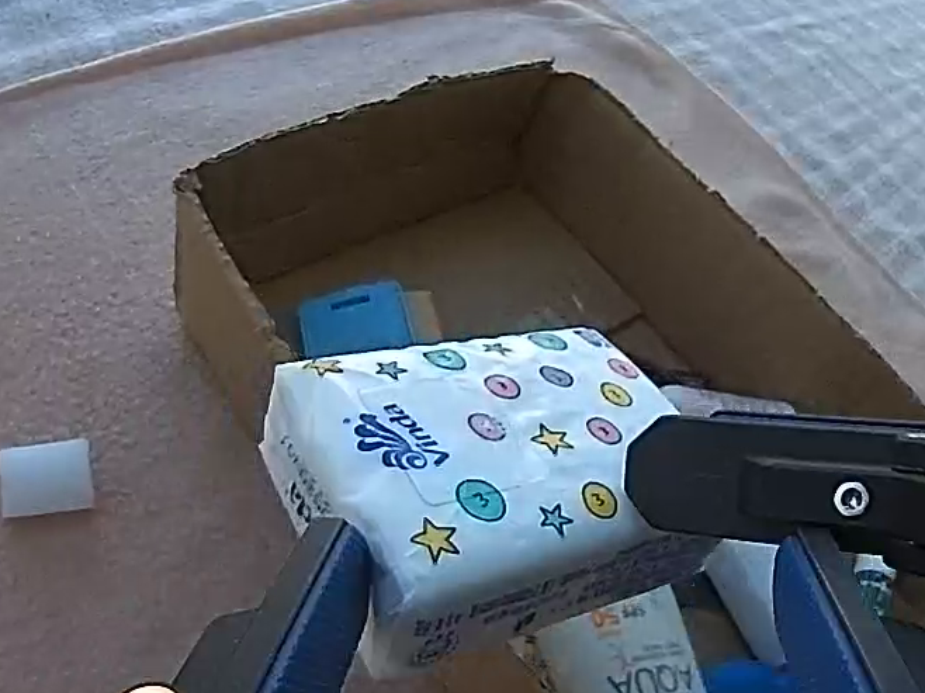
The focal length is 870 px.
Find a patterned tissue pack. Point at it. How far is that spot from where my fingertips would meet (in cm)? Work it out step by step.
Where the fingertips would meet: at (573, 534), depth: about 13.1 cm
Patterned tissue pack: at (471, 463), depth: about 12.6 cm
Forward = object depth - fingertip depth = 12.6 - 13.1 = -0.5 cm
Right of the fingertips: about -1.5 cm
Down from the fingertips: about -1.2 cm
Distance = sqrt(forward^2 + right^2 + down^2) = sqrt((-0.5)^2 + (-1.5)^2 + (-1.2)^2) = 2.0 cm
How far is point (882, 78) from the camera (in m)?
0.62
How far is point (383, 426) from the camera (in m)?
0.13
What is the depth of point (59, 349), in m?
0.25
